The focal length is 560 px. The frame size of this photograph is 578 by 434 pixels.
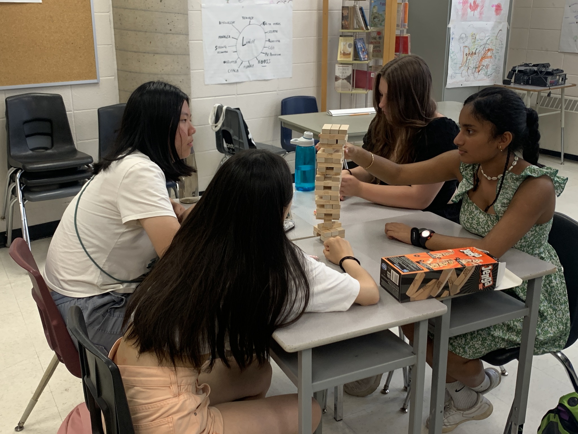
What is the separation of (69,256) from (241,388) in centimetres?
69

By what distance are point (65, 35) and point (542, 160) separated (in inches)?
185

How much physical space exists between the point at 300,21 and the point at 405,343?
373 cm

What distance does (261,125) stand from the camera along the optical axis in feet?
15.6

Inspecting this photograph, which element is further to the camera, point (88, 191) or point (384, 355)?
point (88, 191)

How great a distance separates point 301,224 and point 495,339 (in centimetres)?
77

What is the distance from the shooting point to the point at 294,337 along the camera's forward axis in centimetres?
130

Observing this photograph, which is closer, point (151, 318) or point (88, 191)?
point (151, 318)

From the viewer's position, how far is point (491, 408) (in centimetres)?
198

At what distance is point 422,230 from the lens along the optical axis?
1850 mm

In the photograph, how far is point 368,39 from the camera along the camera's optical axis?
15.4ft

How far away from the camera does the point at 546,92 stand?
229 inches

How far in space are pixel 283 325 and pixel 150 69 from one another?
115 inches

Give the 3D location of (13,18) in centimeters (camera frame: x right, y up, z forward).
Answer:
(-172, 124, 347)

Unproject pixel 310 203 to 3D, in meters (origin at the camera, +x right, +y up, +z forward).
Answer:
(0.09, 0.06, 2.31)

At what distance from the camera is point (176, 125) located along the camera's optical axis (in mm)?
1840

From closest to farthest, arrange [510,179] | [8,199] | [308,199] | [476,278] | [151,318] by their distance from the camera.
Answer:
[151,318]
[476,278]
[510,179]
[308,199]
[8,199]

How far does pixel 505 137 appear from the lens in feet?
5.72

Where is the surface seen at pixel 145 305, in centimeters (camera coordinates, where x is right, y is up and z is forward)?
(-33, -20, 129)

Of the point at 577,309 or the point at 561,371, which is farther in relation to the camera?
the point at 561,371

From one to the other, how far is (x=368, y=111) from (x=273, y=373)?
8.19 ft

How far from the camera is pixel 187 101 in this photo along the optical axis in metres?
1.88

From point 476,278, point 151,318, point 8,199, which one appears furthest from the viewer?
point 8,199
